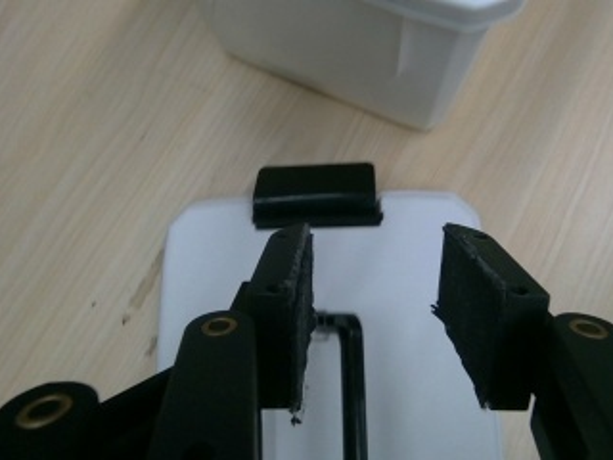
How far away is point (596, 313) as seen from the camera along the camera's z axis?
22.3 centimetres

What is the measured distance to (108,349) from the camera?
10.25 inches

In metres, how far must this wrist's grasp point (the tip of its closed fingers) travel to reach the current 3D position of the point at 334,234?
0.112

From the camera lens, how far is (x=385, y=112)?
24.9 centimetres

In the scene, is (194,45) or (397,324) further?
(194,45)

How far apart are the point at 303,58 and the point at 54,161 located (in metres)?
0.183

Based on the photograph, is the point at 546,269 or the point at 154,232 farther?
the point at 154,232

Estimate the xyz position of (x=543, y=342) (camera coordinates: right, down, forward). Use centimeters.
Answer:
(4.2, 2.0, 7.0)

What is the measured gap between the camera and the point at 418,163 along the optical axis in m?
0.254

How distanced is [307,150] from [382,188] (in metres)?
0.054

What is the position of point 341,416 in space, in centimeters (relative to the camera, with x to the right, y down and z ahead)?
(1.8, 9.5, 21.0)

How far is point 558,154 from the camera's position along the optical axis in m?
0.243

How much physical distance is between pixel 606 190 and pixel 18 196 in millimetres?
375

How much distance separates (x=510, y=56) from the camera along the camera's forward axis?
25.9 centimetres

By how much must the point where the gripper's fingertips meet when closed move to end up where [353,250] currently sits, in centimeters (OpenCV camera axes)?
(0.6, 0.3, 10.9)

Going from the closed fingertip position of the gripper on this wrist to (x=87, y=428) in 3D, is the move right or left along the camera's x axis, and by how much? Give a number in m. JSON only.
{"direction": "left", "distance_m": 0.047}

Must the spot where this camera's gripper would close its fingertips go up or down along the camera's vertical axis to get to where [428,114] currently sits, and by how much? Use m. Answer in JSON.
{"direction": "up", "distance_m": 0.073}

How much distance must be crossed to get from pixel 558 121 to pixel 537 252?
85 mm

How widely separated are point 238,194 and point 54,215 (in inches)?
4.83

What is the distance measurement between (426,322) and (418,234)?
46 mm

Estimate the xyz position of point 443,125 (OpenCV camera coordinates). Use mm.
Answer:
(87, -66, 257)

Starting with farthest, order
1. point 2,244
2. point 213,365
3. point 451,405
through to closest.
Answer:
point 2,244
point 451,405
point 213,365

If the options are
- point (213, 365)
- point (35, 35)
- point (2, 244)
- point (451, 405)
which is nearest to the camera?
point (213, 365)

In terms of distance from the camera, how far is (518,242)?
0.776ft

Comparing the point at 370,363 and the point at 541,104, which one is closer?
the point at 370,363

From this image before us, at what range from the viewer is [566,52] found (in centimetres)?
25.5

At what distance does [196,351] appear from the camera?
2.62 inches
